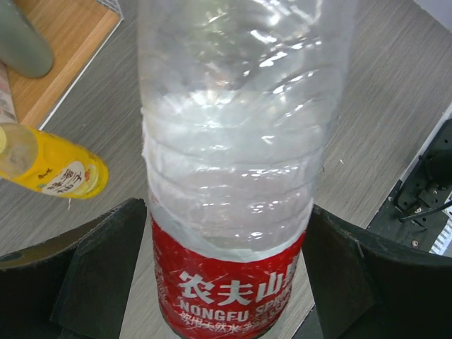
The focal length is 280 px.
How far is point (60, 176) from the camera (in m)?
0.271
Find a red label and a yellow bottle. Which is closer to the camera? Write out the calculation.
Red label: at (210, 298), depth: about 9.0 cm
Yellow bottle: at (41, 162), depth: about 23.8 cm
Depths: 9.0 < 23.8
Answer: red label
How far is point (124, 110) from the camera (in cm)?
41.8
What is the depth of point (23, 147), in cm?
22.0
